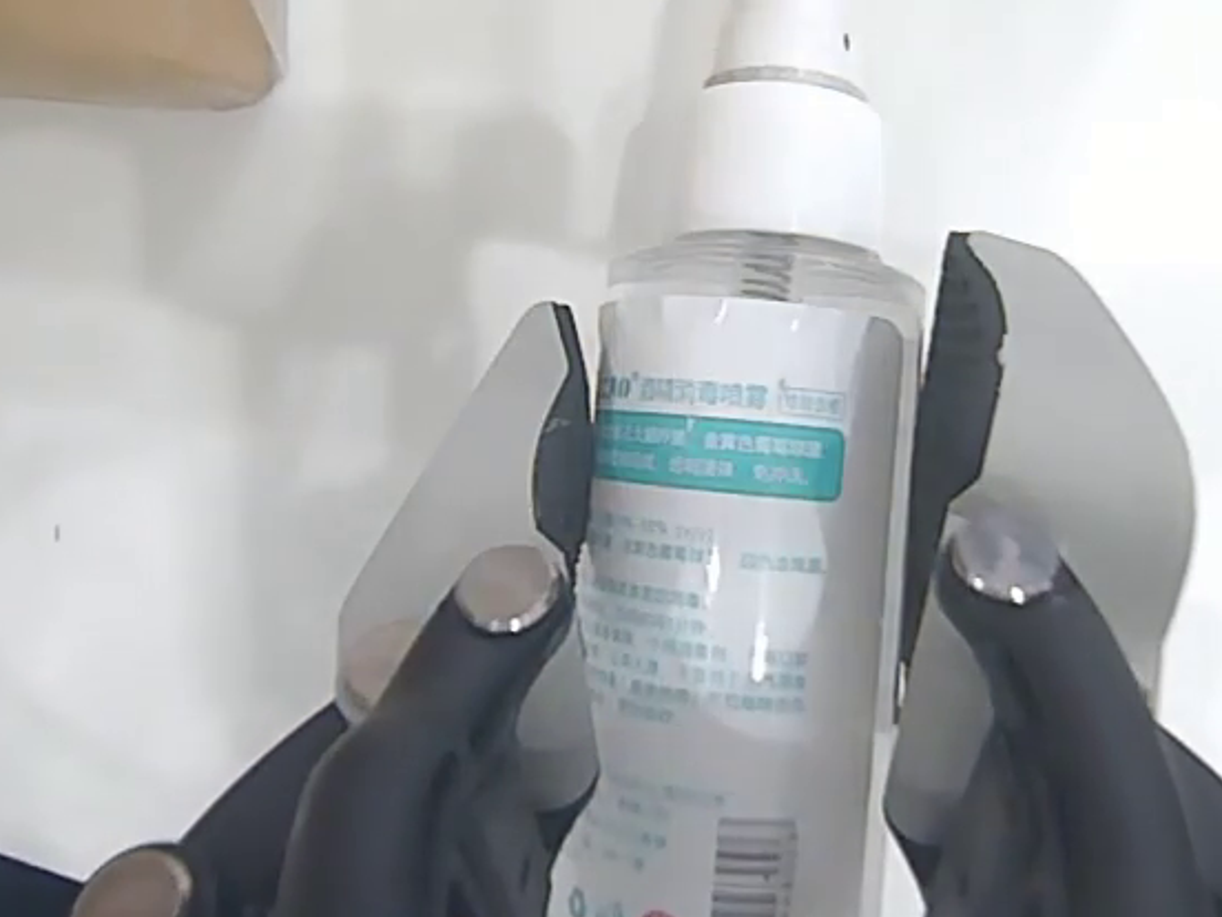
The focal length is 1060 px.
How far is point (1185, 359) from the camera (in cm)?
20.3
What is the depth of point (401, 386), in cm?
21.4
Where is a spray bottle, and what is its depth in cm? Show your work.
Position in the image: (753, 415)
Opposite edges: (595, 447), (904, 474)
Size in pixels = √((904 - 595)² + (474 - 447)²) = 310 px
Actual size ≈ 3.4 cm
Distance from the camera = focal length · actual size / size in pixels = 1060 · 3.4 / 310 = 11.6 cm
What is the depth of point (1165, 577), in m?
0.094
